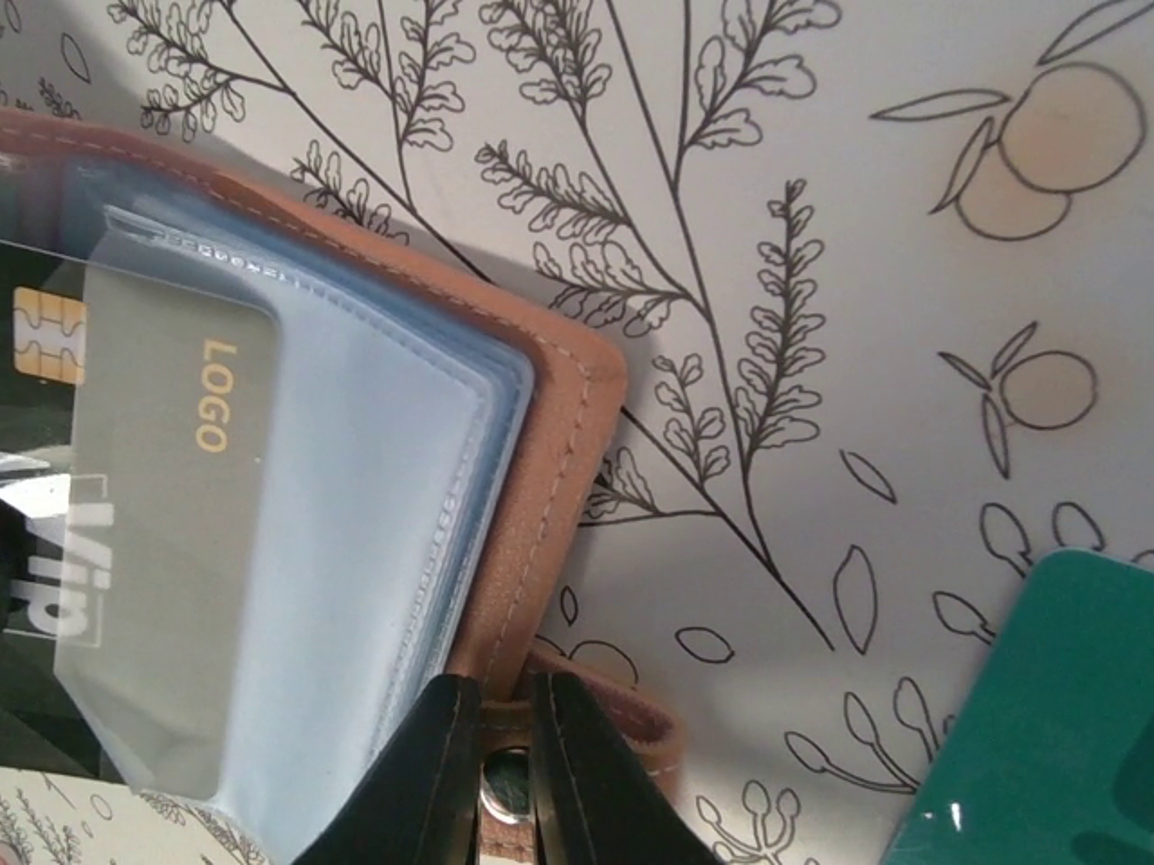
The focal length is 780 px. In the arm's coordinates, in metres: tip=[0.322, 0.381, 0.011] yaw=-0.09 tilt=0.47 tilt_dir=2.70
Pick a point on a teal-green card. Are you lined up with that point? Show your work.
Teal-green card: at (1100, 757)
Where the gripper would land: (516, 714)
Error right in the picture ~ 0.058 m
Error up in the picture ~ 0.010 m (as if seen from straight overhead; perspective puts the point's pixel below the landing spot)
Picture right, in the arm's axes = (cos(yaw), sin(yaw)) = (cos(-0.09), sin(-0.09)) = (0.996, -0.090)
Picture up, in the arm's axes = (-sin(yaw), cos(yaw)) = (0.090, 0.996)
Move = error right * picture right + error up * picture up = 0.058 * (0.996, -0.090) + 0.010 * (0.090, 0.996) = (0.059, 0.005) m
Target = tip + move = (0.322, 0.381) + (0.059, 0.005) = (0.381, 0.386) m
Distance to move = sqrt(0.059**2 + 0.005**2) = 0.059 m
Lined up (within 0.02 m)? 0.059 >= 0.02, so no
